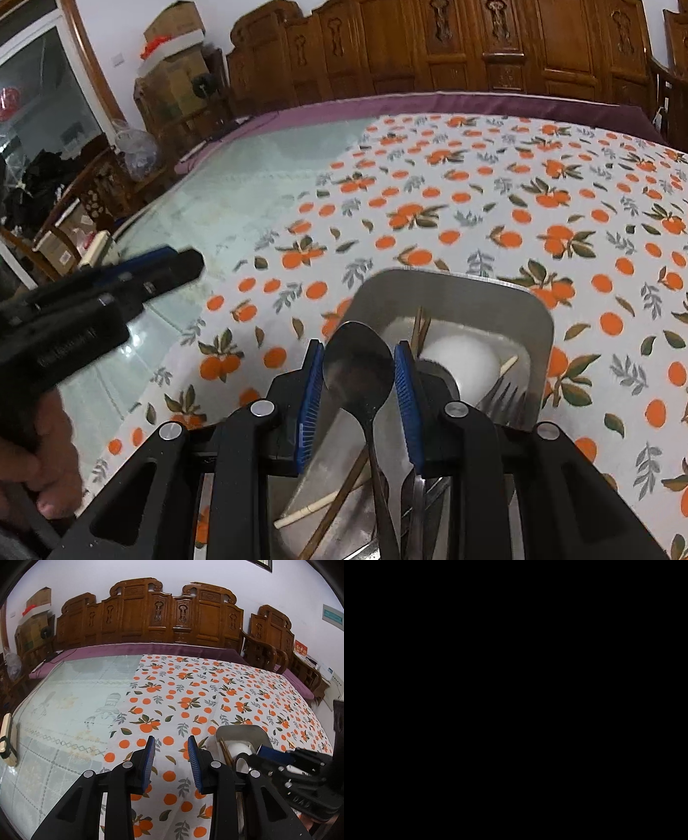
Report the depth value at the steel spoon at pixel (359, 363). Answer in a sentence. Looking through the camera, the steel spoon at pixel (359, 363) is about 112 millimeters away.
Give me the depth of the surface at (317, 269). Answer in a sentence. The surface at (317, 269) sits 303 millimeters from the camera.
Could you check if the tray at pixel (540, 318) is closer to the camera than 80 millimeters? Answer yes or no. no
How far off is the surface at (317, 269) from the steel spoon at pixel (359, 363)? Answer in a sentence. The real-world distance between the steel spoon at pixel (359, 363) and the surface at (317, 269) is approximately 198 millimeters.
The surface at (599, 202) — depth? Answer in a sentence. From the viewpoint of this photo, the surface at (599, 202) is 242 millimeters away.
Checking: how far is the surface at (305, 530) from my camera right now? Answer in a sentence. In camera coordinates, the surface at (305, 530) has a depth of 144 millimeters.
At what distance from the camera does the surface at (368, 13) appear? Answer in a sentence. The distance from the camera to the surface at (368, 13) is 913 millimeters.
